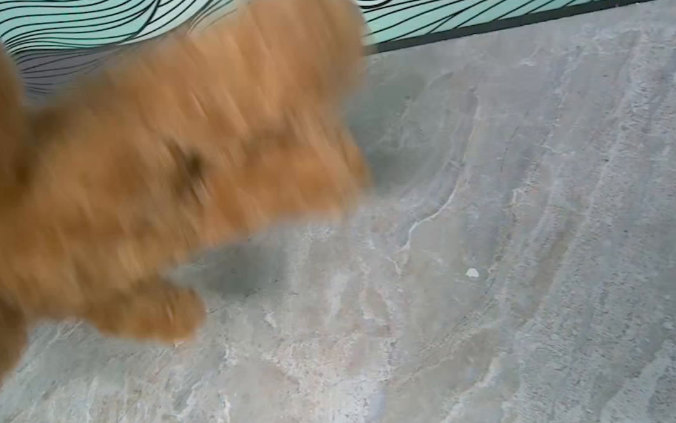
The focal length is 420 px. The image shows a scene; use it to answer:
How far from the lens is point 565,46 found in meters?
0.397

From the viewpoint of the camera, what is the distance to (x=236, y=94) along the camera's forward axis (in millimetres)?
169

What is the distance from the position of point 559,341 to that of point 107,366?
36.6 cm

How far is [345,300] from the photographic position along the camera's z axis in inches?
12.99

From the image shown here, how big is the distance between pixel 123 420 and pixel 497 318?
303mm

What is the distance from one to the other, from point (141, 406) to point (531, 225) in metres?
0.335

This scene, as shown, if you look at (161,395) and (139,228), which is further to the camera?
(161,395)

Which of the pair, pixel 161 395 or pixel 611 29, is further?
pixel 611 29

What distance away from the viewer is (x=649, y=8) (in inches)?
15.27

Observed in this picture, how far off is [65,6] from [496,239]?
0.594 meters

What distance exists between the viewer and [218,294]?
0.373m

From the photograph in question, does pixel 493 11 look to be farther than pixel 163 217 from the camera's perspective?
Yes

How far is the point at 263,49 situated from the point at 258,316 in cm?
23.4

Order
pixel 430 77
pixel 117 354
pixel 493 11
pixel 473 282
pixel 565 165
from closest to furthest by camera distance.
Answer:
1. pixel 473 282
2. pixel 565 165
3. pixel 117 354
4. pixel 430 77
5. pixel 493 11

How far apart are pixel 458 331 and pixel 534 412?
0.064 meters

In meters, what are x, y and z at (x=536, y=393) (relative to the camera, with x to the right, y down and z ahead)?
(0.121, 0.105, 0.255)

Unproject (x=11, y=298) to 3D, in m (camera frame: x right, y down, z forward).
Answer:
(-0.157, 0.040, 0.201)

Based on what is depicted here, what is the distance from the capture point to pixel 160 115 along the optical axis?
0.175 metres

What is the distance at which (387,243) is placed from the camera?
34.6 centimetres

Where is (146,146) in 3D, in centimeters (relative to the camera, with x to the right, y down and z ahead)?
(-8.0, -2.5, 17.9)

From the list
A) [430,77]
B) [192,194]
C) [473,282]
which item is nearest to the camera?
[192,194]

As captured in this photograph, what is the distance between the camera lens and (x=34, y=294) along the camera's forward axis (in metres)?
0.202

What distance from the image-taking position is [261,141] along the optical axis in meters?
0.181
